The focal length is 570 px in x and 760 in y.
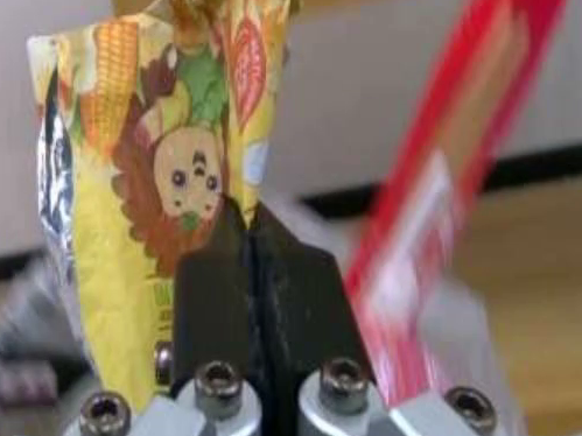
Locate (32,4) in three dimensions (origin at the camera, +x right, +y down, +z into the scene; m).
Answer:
(-0.511, -0.319, 1.056)

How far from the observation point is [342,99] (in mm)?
1101

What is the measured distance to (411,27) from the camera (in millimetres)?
1063

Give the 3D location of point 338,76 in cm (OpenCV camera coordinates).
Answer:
(8.3, -19.7, 108.9)

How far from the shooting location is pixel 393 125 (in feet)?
3.667

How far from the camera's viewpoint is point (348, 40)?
1.068 meters

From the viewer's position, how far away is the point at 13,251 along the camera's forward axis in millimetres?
1219

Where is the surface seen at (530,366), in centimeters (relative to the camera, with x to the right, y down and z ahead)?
(24.3, 11.7, 63.2)

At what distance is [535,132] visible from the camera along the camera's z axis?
44.26 inches

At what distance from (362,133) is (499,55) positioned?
953 mm

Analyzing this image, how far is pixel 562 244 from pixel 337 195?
44.2cm

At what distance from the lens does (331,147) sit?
1131mm

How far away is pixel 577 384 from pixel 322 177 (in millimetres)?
619

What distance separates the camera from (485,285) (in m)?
0.761

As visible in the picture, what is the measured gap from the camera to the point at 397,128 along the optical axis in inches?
43.89
